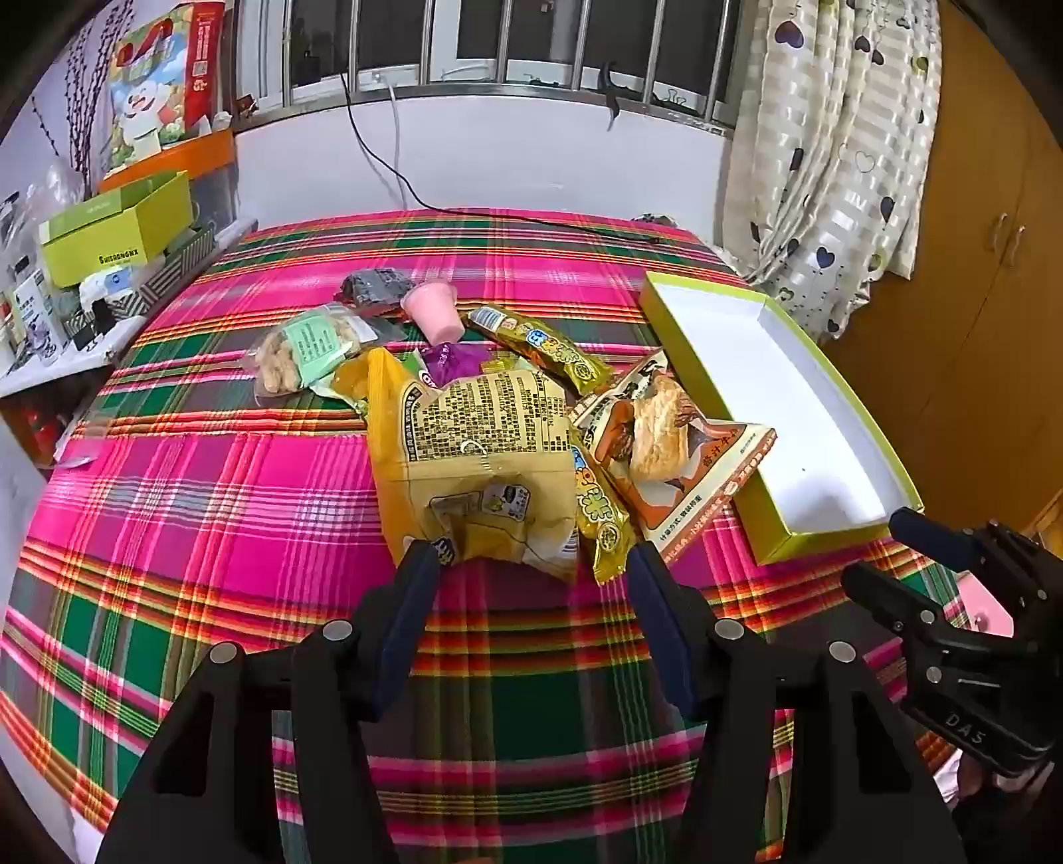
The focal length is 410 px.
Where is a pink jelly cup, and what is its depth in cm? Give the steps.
Pixel: (432, 310)
Endpoints: (410, 320), (457, 308)
Size in pixels = sqrt((457 - 410)**2 + (320 - 308)**2) = 49 px
Physical size ~ 3.5 cm
Distance = focal length * physical size / size in pixels = 410 * 3.5 / 49 = 29.3 cm
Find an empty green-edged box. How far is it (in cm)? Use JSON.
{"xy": [765, 406], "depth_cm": 28.1}
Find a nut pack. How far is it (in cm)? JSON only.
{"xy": [306, 353], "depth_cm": 23.9}
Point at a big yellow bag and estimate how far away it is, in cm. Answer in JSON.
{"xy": [476, 459], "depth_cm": 14.2}
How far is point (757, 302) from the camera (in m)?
0.371
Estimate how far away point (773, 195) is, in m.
0.601
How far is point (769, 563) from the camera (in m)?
0.190
